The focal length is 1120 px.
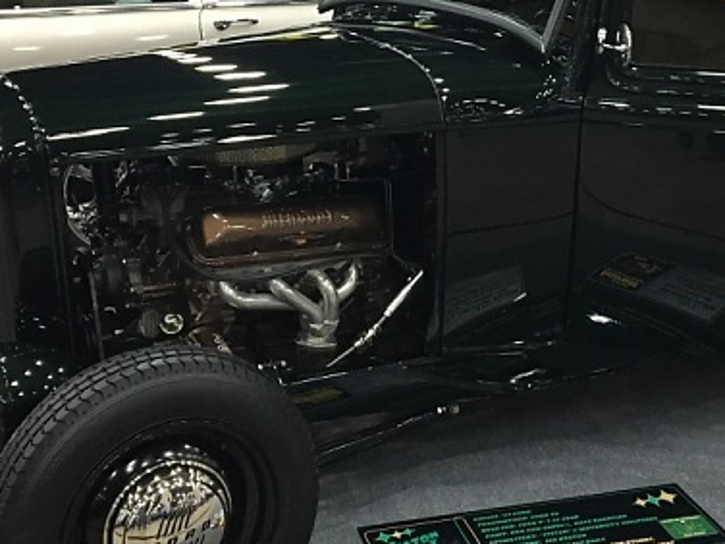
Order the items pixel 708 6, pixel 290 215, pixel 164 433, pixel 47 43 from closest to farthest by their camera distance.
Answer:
pixel 164 433, pixel 290 215, pixel 708 6, pixel 47 43

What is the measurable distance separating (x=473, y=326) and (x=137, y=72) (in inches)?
41.5

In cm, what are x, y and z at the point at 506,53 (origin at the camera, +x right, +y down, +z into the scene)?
(37, -57, 289)

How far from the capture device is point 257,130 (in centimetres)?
257

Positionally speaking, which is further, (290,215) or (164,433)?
(290,215)

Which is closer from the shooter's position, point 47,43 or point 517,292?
point 517,292

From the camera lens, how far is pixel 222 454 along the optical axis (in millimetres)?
2432

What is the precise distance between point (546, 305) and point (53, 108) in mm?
1343

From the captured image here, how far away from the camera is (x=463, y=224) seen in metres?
2.81

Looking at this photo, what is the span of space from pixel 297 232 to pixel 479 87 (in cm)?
57

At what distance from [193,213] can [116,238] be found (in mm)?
185

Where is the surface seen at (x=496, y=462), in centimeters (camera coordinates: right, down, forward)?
(39, 54, 325)

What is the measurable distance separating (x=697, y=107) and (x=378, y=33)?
900mm

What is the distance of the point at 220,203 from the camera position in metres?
2.75

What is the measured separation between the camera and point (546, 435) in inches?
134

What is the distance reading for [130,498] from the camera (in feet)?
7.69

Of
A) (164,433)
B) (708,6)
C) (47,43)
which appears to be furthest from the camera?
(47,43)

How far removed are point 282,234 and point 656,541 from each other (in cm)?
122

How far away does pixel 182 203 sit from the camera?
2.72 meters

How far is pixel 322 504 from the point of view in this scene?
309 cm

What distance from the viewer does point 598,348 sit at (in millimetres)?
3106

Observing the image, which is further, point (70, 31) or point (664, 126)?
point (70, 31)

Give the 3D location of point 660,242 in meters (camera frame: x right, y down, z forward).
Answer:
(0.81, -0.08, 2.99)
